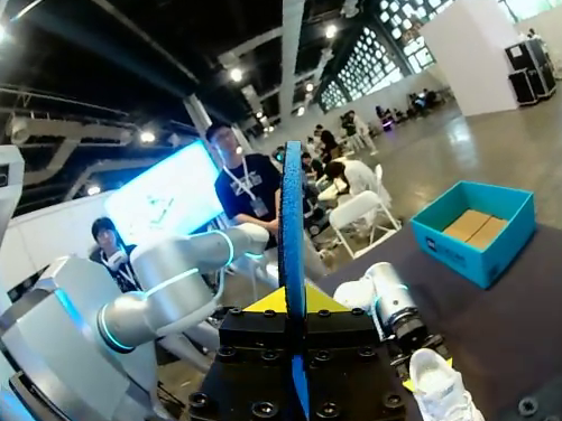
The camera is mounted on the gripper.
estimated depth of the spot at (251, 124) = 270 in
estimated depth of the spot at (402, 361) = 16 in
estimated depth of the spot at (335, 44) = 237 in
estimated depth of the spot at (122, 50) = 110 in
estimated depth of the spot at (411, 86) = 229 in
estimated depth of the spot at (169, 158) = 71 in
